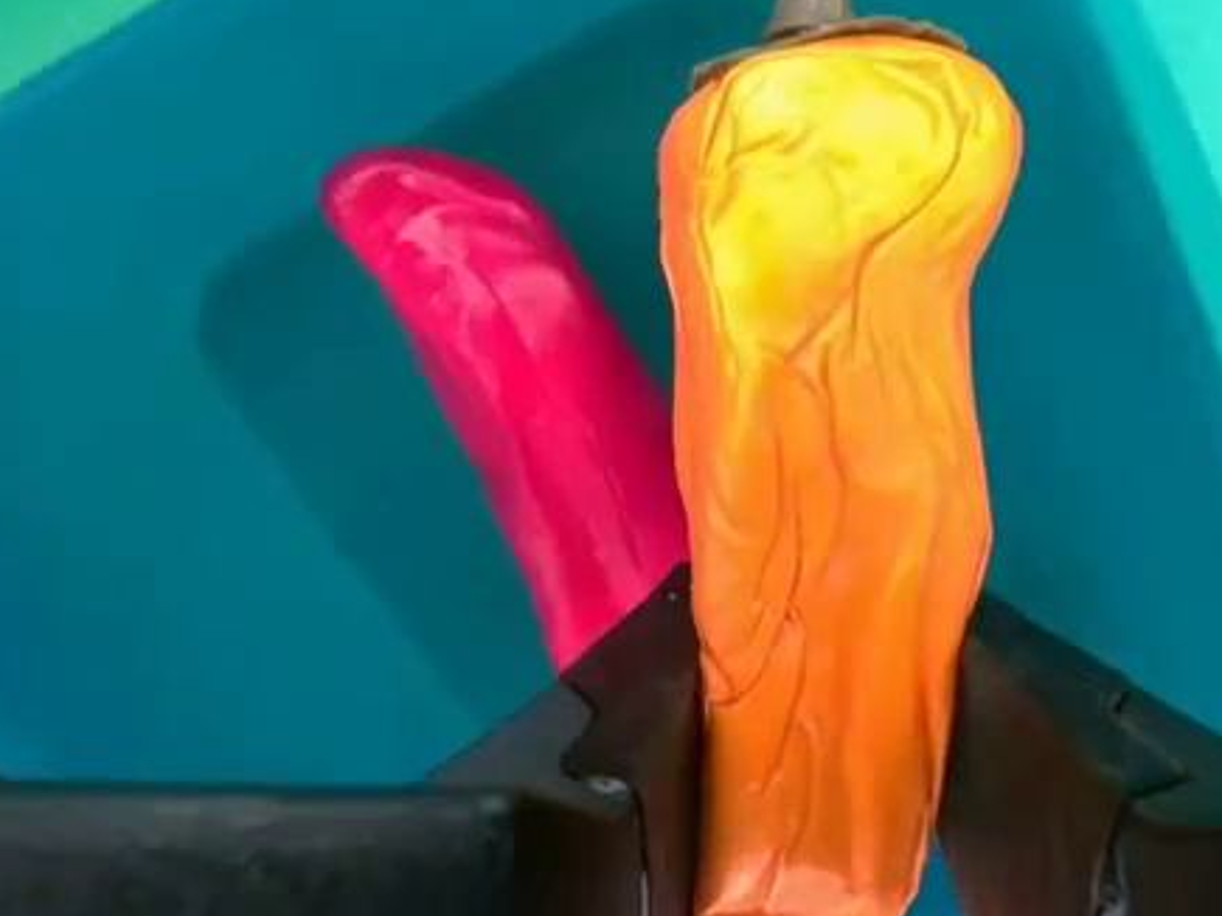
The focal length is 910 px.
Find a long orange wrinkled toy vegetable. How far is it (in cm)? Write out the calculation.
Position in the image: (841, 141)
Edge pixels: (675, 431), (976, 431)
Apparent size = 976 - 675 = 301 px
Physical size ≈ 2.7 cm
Distance from the camera = focal length × physical size / apparent size = 910 × 2.7 / 301 = 8.2 cm
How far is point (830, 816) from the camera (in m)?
0.077
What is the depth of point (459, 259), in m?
0.121
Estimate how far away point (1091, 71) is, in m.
0.152
